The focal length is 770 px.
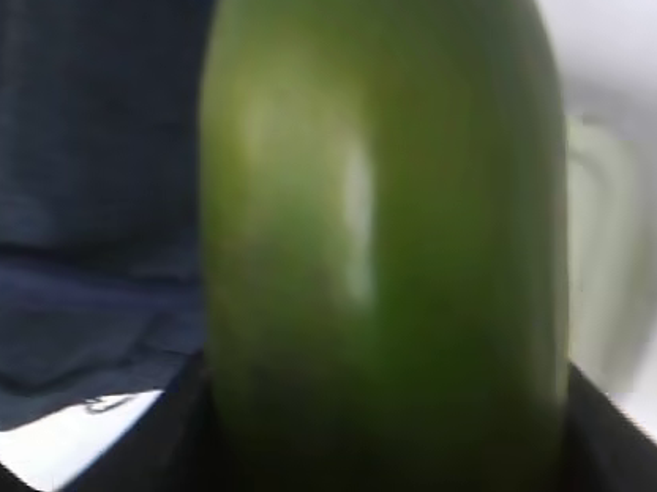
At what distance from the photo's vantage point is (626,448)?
0.281ft

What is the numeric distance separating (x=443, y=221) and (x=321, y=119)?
1.6 centimetres

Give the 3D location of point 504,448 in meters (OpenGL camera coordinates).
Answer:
(0.019, -0.022, -0.084)

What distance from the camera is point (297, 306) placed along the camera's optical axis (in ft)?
0.265

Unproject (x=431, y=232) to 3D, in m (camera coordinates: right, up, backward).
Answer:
(0.010, 0.001, -0.076)

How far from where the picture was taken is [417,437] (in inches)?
3.18

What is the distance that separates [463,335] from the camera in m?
0.079

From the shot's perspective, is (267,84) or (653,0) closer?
(267,84)

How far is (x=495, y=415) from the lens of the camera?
0.082 m

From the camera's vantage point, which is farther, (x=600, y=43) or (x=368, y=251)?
(x=600, y=43)

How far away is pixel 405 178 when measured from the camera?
0.244 feet

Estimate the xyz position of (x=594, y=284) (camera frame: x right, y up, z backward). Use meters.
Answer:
(0.092, -0.013, -0.262)

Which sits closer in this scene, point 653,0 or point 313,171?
point 313,171

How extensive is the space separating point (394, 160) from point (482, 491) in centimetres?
3.8

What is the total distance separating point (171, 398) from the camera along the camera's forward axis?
100 millimetres

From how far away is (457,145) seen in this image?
0.075 m

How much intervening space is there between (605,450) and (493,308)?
23 mm

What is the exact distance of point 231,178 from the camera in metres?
0.083

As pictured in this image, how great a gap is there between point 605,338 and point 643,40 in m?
0.131

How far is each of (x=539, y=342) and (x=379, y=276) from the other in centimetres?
2.1

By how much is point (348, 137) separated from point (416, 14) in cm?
1.4
